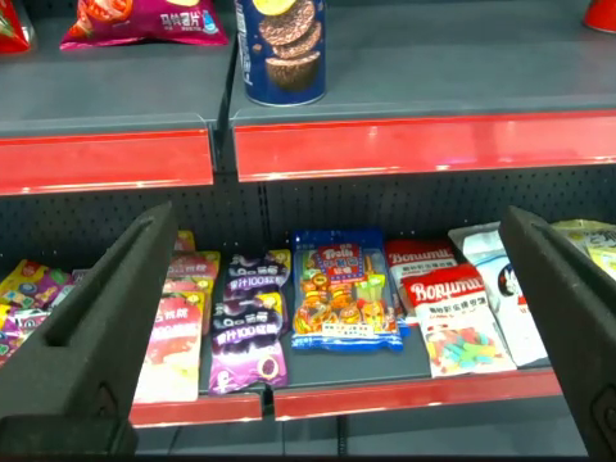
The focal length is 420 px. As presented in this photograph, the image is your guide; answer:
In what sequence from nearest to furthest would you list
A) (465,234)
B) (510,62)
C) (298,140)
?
1. (298,140)
2. (510,62)
3. (465,234)

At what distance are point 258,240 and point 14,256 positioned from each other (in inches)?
17.43

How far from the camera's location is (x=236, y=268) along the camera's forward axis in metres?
0.719

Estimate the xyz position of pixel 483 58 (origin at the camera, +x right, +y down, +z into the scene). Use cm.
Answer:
(16.2, -15.9, 38.4)

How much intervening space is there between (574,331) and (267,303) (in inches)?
23.23

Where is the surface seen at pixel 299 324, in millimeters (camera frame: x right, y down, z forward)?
(-11, 140, 614)

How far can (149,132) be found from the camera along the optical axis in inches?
11.56

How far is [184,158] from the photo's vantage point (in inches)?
11.76

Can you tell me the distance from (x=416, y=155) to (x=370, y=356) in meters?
0.382

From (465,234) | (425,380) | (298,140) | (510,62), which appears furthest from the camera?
(465,234)

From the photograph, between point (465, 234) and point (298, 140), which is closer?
point (298, 140)

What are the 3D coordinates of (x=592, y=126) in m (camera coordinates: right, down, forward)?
(0.210, -0.077, 0.305)

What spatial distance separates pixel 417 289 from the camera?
64.9cm

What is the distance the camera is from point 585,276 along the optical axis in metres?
0.096

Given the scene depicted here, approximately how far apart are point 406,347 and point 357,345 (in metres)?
0.077

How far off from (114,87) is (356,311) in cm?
43.8

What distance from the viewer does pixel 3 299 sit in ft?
2.246

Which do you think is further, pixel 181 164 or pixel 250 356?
pixel 250 356

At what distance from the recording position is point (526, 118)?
0.301 m

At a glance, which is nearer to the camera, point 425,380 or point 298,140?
point 298,140

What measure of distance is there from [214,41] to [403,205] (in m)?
0.452

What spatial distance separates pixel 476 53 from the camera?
1.301 feet

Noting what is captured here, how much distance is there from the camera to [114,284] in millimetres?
91
